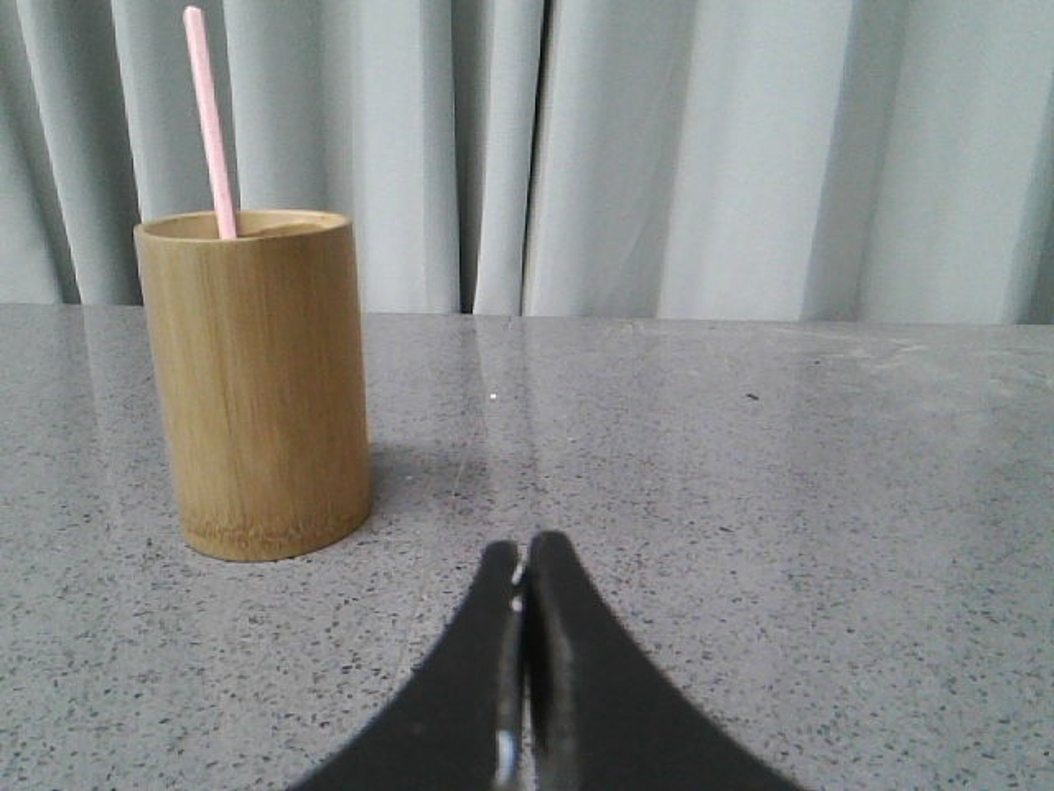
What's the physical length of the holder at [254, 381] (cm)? 14.9 cm
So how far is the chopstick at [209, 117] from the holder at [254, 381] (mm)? 123 mm
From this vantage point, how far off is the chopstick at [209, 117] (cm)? 34.2 cm
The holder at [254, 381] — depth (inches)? 11.7 in
